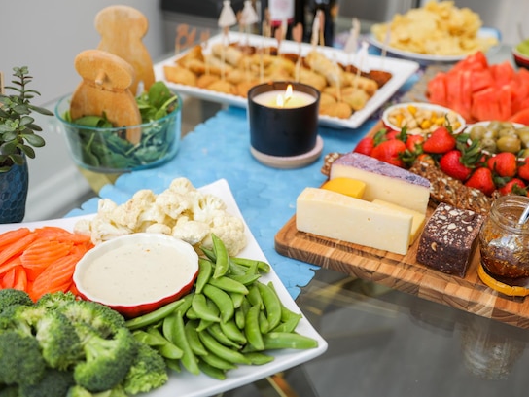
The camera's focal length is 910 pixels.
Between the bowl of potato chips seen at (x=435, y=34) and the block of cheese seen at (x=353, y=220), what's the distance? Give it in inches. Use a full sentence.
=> The block of cheese seen at (x=353, y=220) lies at a distance from the bowl of potato chips seen at (x=435, y=34) of about 26.0 inches.
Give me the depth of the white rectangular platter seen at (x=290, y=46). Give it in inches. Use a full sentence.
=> In camera coordinates, the white rectangular platter seen at (x=290, y=46) has a depth of 63.9 inches.
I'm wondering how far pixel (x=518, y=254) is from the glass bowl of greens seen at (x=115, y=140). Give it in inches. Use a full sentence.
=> The direct distance between the glass bowl of greens seen at (x=115, y=140) and pixel (x=518, y=254) works out to 22.0 inches.
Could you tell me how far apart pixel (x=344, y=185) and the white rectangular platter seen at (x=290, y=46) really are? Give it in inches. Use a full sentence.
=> distance from pixel (x=344, y=185) to the white rectangular platter seen at (x=290, y=46) is roughly 20.4 inches
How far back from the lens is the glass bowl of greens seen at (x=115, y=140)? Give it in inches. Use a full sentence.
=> Looking through the camera, the glass bowl of greens seen at (x=115, y=140) is about 49.3 inches away.
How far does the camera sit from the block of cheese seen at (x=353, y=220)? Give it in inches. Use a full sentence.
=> From where the picture was taken, the block of cheese seen at (x=353, y=220) is about 44.2 inches away.
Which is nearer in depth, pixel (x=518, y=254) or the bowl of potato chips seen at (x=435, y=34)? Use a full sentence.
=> In this photo, of pixel (x=518, y=254) and the bowl of potato chips seen at (x=435, y=34), the one closer to the camera is pixel (x=518, y=254).
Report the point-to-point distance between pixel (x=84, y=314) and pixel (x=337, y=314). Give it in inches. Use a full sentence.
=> The vector from pixel (x=84, y=314) to pixel (x=337, y=314) has a length of 11.5 inches.
